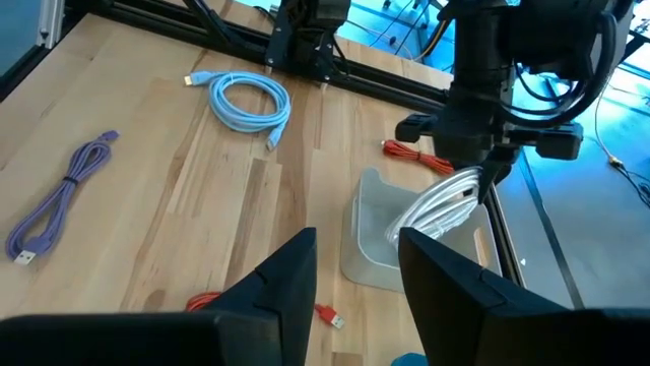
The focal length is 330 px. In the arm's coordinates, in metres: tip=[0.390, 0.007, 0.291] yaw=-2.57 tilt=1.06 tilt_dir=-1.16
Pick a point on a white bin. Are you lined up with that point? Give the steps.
White bin: pixel (378, 244)
Spot straight below the gripper: below the image
Error right in the image ≈ 0.145 m
Error up in the image ≈ 0.173 m
Image right, in the arm's axes = (cos(yaw), sin(yaw)) = (cos(-2.57), sin(-2.57)) = (-0.841, -0.541)
Image up, in the arm's axes = (-sin(yaw), cos(yaw)) = (0.541, -0.841)
Move = error right * image right + error up * image up = 0.145 * (-0.841, -0.541) + 0.173 * (0.541, -0.841) = (-0.028, -0.224) m
Target = tip + move = (0.390, 0.007) + (-0.028, -0.224) = (0.362, -0.217) m
Distance to move = sqrt((-0.028)^2 + (-0.224)^2) = 0.226 m
Lined up (within 0.02 m)? 0.226 >= 0.02, so no
